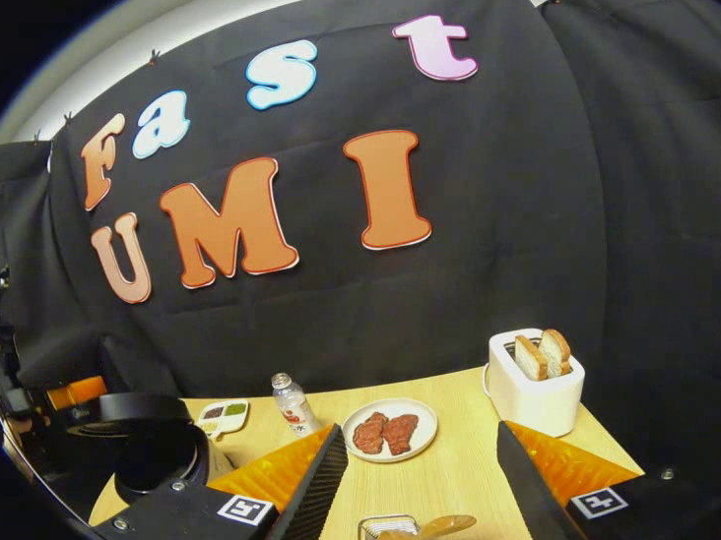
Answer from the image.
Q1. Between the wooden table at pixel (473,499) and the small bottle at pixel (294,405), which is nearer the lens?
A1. wooden table

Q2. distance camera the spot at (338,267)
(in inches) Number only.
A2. 30.2

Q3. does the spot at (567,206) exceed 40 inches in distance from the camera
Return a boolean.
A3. False

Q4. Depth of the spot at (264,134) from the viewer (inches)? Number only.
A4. 27.5

